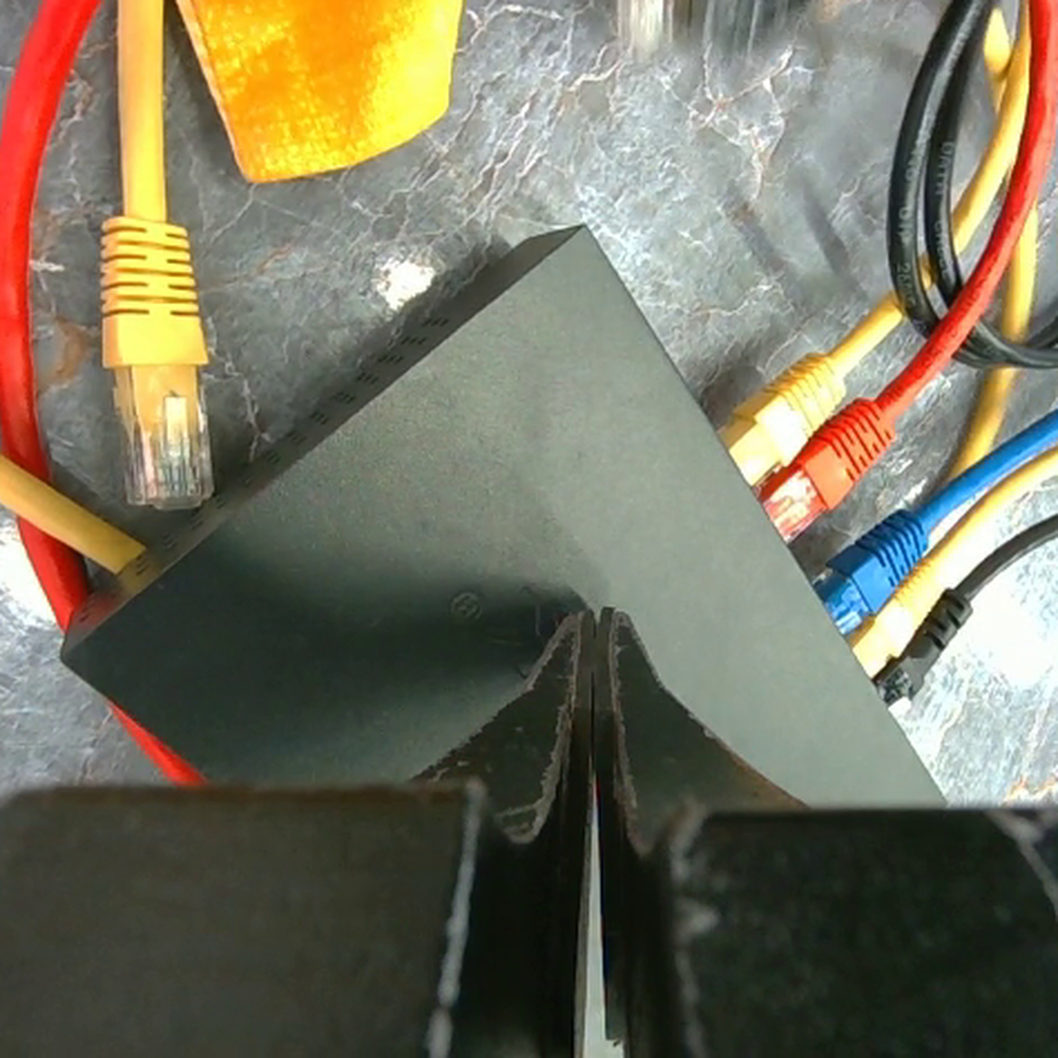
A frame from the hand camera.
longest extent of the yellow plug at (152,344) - 4.3 cm
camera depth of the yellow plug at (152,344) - 13.1 cm
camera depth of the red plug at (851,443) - 17.9 cm
